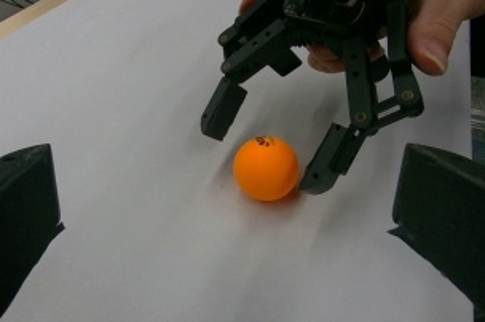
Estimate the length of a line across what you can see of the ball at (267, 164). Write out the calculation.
Physical size ≈ 3.9 cm
Edge pixels: (267, 136), (267, 201)
Size in the image = 201 − 136 = 65 px
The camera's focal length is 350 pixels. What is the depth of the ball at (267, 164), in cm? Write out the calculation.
Depth = focal length × physical size ÷ size in the image = 350 × 3.9 ÷ 65 = 21.0 cm
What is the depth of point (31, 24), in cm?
46.7
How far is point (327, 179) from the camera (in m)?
0.175
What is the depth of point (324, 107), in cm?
29.3
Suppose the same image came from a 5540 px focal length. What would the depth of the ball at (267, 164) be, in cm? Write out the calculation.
Depth = focal length × physical size ÷ size in the image = 5540 × 3.9 ÷ 65 = 332.4 cm
